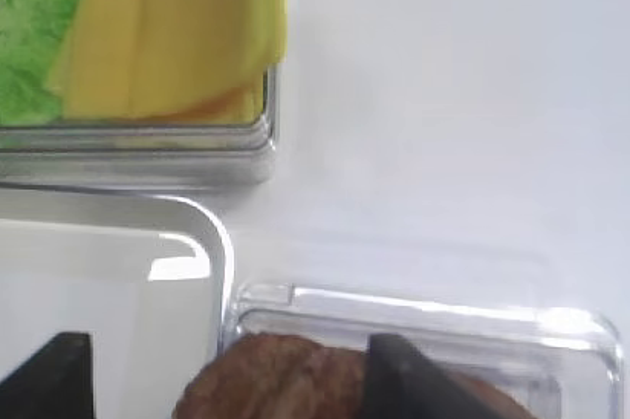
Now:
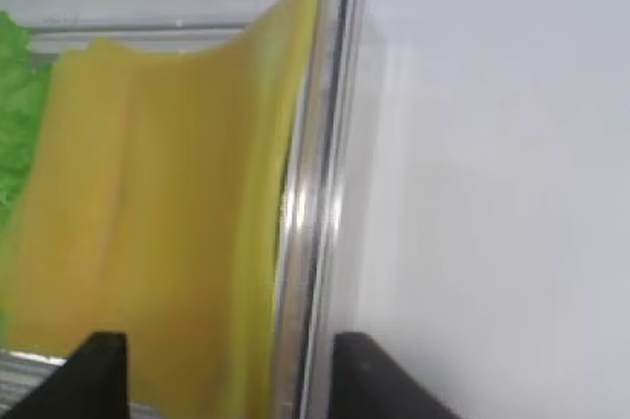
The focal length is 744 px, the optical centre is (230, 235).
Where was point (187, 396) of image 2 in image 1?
[202, 110]
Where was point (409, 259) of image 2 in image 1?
[307, 66]
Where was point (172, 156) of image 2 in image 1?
out of view
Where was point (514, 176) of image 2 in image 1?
[359, 19]
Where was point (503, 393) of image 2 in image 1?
[364, 127]
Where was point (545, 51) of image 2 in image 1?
out of view
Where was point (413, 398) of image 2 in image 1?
on the gripper
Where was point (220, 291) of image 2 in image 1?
[226, 38]
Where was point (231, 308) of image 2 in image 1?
[237, 37]
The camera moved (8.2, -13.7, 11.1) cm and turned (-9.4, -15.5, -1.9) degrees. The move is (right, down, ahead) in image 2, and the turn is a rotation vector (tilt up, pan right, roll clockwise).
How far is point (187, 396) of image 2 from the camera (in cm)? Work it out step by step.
Match in image 1: (202, 110)
Lens distortion: small
Corrected for the turn = (202, 110) rotated by (9.4, 15.5, 1.9) degrees = (417, -24)
Shift in y = -24 − 396 = -420 px
Pixels from centre = -24 − 235 = -259 px
Depth = (focal length × move down − pixels from centre × move ahead) / shift = (744 × (-13.7) − (-259) × 11.1) / (-420) = (-10192.8 − (-2874.9)) / (-420) = -7317.9 / (-420) = 17.4 cm
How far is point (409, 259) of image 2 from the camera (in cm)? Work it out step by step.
Match in image 1: (307, 66)
Lens distortion: small
Corrected for the turn = (307, 66) rotated by (9.4, 15.5, 1.9) degrees = (542, -80)
Shift in y = -80 − 259 = -339 px
Pixels from centre = -80 − 235 = -315 px
Depth = (focal length × move down − pixels from centre × move ahead) / shift = (744 × (-13.7) − (-315) × 11.1) / (-339) = (-10192.8 − (-3496.5)) / (-339) = -6696.3 / (-339) = 19.8 cm
